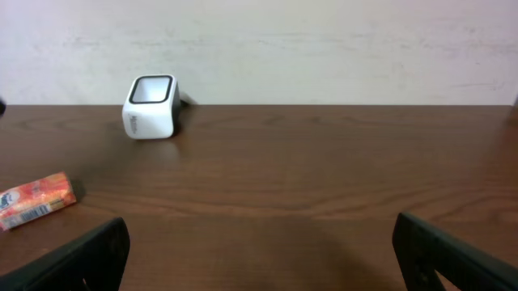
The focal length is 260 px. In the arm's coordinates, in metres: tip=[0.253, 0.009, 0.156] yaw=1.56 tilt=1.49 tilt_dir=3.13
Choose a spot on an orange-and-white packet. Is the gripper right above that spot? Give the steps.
Orange-and-white packet: at (36, 198)
Where the gripper would land: below the image
Offset right in the image ≈ -0.266 m
Offset up in the image ≈ 0.171 m
Image right, in the arm's axes = (cos(yaw), sin(yaw)) = (cos(1.56), sin(1.56)) = (0.011, 1.000)
Image up, in the arm's axes = (-sin(yaw), cos(yaw)) = (-1.000, 0.011)
Move = offset right × image right + offset up × image up = -0.266 × (0.011, 1.000) + 0.171 × (-1.000, 0.011) = (-0.174, -0.264) m
Target = tip + move = (0.253, 0.009) + (-0.174, -0.264) = (0.079, -0.255) m
Distance to move = √((-0.174)² + (-0.264)²) = 0.316 m
Lined up (within 0.02 m)? 0.316 ≥ 0.02, so no
